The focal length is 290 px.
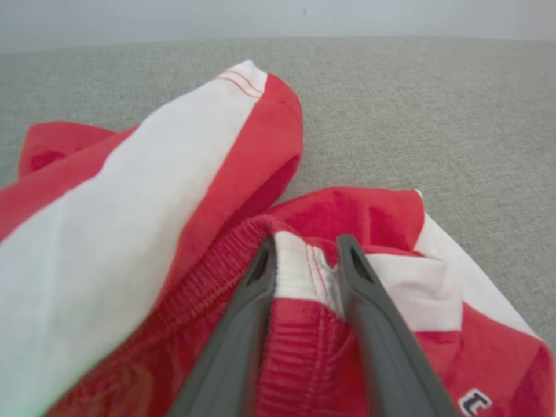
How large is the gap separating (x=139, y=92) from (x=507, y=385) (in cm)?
23.0

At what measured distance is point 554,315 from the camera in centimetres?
12.4

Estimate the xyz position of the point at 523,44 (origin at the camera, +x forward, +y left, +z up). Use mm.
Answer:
(279, -268, 180)

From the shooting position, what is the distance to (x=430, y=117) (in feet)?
0.622

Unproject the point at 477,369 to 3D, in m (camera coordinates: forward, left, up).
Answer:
(0.082, -0.061, -0.049)

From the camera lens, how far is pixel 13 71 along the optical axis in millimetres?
198

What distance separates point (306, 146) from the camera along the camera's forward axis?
0.545 feet

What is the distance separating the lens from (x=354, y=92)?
0.200 metres

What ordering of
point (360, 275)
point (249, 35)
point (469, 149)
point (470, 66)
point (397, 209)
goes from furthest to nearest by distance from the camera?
point (249, 35) > point (470, 66) > point (469, 149) > point (397, 209) > point (360, 275)

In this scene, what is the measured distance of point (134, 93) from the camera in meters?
0.186

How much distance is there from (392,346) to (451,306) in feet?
0.148

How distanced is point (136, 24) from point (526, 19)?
740mm

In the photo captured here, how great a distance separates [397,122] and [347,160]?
54mm

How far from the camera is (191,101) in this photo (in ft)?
0.359

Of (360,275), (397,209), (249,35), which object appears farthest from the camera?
(249,35)

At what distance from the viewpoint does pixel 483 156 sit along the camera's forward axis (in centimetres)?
17.3

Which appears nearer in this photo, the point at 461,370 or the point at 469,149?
the point at 461,370

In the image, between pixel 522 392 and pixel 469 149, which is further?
pixel 469 149

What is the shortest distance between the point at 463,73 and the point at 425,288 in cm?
22.8

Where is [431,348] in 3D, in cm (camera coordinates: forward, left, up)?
(8.2, -4.5, -4.2)

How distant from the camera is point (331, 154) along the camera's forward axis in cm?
16.4

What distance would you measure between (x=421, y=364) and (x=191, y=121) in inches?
3.87

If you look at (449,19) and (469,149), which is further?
(449,19)
